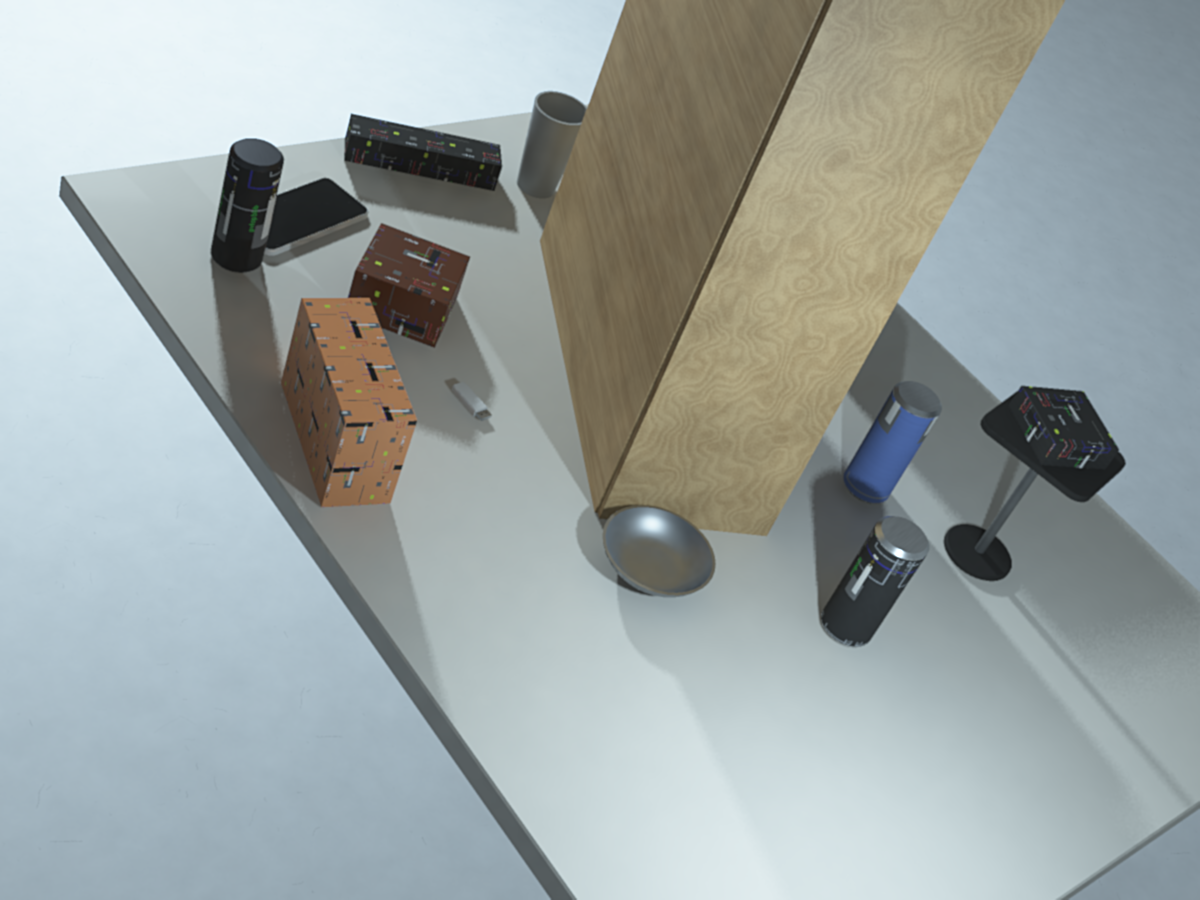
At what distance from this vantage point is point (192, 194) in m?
1.710

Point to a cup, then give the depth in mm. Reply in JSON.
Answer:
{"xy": [549, 142], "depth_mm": 1847}

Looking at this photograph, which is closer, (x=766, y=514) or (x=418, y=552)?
(x=418, y=552)

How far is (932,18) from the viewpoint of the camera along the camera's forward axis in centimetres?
120.7

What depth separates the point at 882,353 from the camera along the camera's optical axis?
6.226 ft

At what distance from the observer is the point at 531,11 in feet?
13.152

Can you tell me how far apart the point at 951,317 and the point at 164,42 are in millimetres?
1802

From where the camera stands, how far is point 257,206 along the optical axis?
1585 millimetres

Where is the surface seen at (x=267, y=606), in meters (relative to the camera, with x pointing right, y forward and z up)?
(-0.499, 2.428, -0.235)

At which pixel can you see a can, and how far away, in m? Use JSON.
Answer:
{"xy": [874, 581], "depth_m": 1.468}

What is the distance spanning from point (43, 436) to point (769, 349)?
4.942 feet

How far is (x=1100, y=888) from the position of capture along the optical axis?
254.1cm

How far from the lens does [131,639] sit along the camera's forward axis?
2.310 metres

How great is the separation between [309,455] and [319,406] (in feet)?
0.185

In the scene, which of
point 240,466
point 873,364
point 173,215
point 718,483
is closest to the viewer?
point 718,483

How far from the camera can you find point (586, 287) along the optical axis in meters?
1.658

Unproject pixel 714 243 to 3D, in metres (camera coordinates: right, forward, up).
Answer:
(0.095, 1.339, 0.171)

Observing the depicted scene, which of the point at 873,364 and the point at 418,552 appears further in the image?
the point at 873,364

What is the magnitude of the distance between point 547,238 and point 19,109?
1711 millimetres
